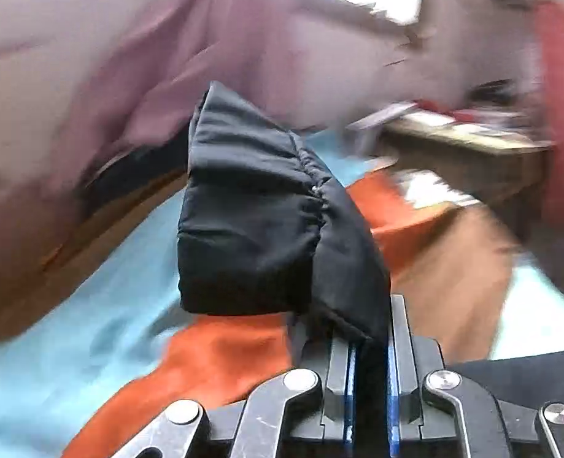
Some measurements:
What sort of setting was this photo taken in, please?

A cluttered indoor space with colourful fabrics

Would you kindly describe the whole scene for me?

A gripper at the bottom of the photo is holding up a piece of dark fabric with a gathered seam. Behind it, out of focus, are light blue, orange and brown areas that look like cloth, with a purplish-pink drape at the upper left. A cluttered surface is blurred in the background at the upper right.

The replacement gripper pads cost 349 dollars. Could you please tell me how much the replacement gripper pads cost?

349 dollars

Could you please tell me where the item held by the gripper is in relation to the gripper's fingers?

It is pinched between the gripper's fingers, with most of it sticking up above them.

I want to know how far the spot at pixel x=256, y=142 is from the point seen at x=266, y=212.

24 millimetres

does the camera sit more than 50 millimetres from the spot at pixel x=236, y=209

yes

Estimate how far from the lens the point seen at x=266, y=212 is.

108 millimetres

